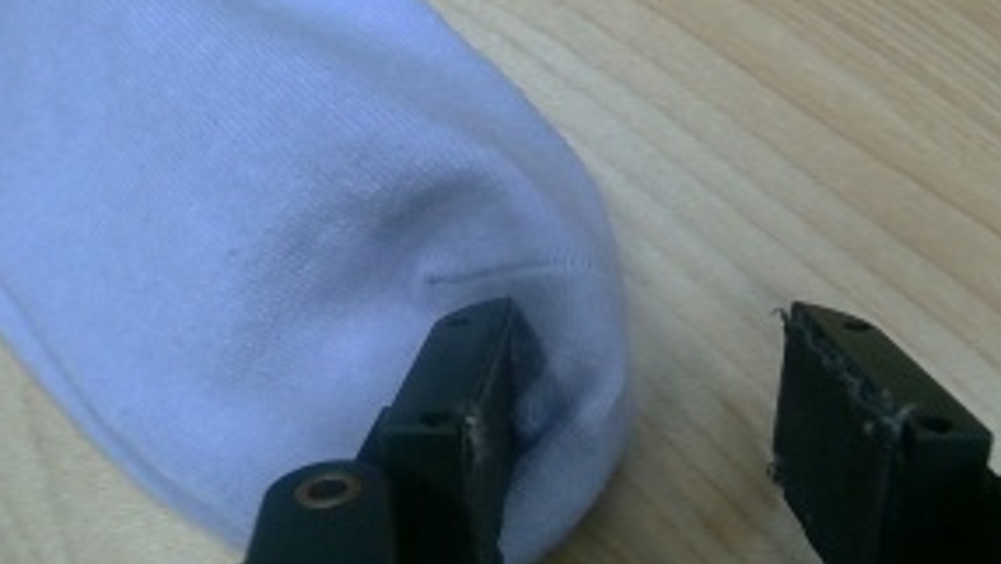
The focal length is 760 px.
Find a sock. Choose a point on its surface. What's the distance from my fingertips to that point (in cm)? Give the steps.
Where the fingertips would meet: pixel (632, 376), depth ≈ 11.2 cm
Sock: pixel (215, 166), depth ≈ 9.3 cm
Forward = object depth − fingertip depth = 9.3 − 11.2 = -1.9 cm
Right of the fingertips ≈ -5.3 cm
Down from the fingertips ≈ -2.7 cm
Distance = √(forward² + right² + down²) = √((-1.9)² + (-5.3)² + (-2.7)²) = 6.2 cm
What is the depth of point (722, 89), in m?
0.13
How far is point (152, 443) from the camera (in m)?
0.09
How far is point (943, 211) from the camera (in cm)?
12.7
